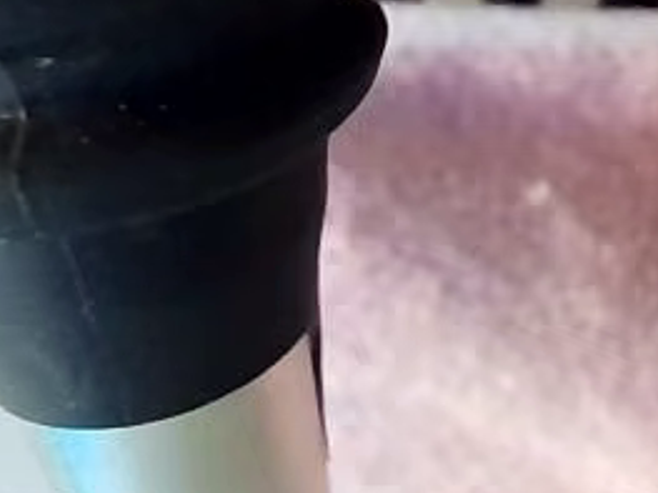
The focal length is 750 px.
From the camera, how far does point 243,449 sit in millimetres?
80

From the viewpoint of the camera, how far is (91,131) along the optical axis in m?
0.06

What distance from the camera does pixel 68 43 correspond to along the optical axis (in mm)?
51

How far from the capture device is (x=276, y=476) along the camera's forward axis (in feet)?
0.29

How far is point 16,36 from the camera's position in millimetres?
50

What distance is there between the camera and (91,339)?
7.2 cm

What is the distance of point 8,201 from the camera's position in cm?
6.7
